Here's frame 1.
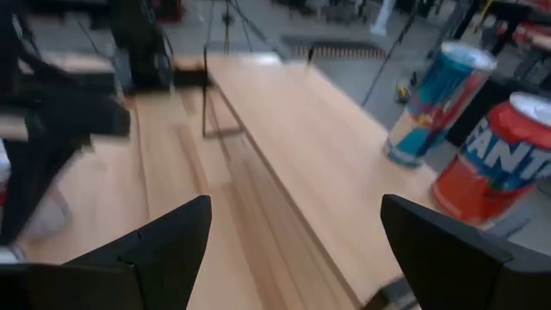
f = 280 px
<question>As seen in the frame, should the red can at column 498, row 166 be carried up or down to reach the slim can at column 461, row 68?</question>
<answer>Up.</answer>
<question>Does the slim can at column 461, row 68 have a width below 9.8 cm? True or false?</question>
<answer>True.</answer>
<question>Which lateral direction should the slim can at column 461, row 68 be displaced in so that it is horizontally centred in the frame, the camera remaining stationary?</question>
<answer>Left.</answer>
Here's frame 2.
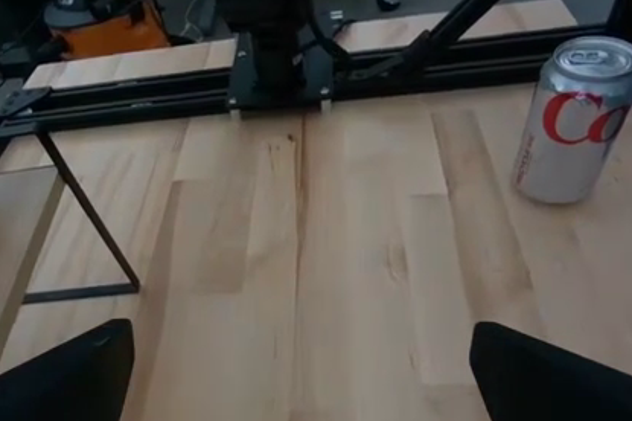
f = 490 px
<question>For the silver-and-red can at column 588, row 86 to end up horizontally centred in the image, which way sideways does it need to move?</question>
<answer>Left.</answer>
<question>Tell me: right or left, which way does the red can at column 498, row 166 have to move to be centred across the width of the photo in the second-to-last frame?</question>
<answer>Left.</answer>
